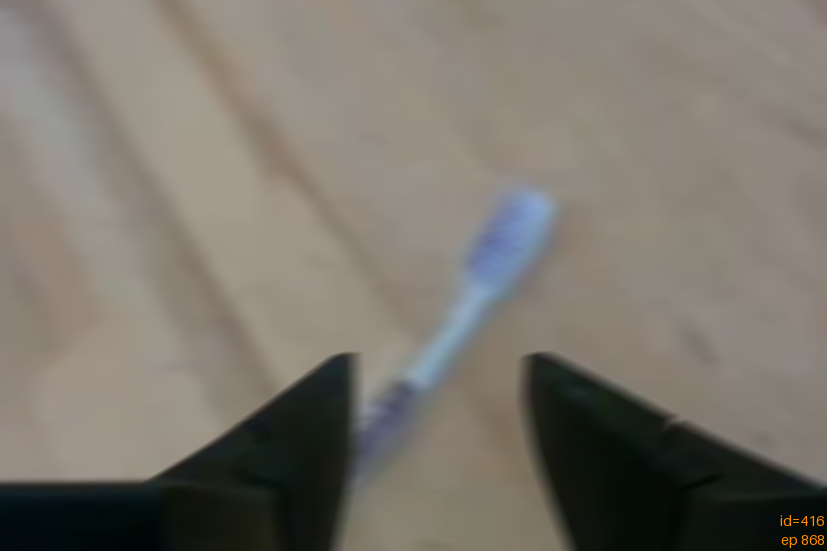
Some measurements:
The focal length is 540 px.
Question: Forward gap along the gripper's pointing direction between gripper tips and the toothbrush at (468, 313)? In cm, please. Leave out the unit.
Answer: 5.6

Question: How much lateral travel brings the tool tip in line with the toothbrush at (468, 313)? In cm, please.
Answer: 1.4 to the right

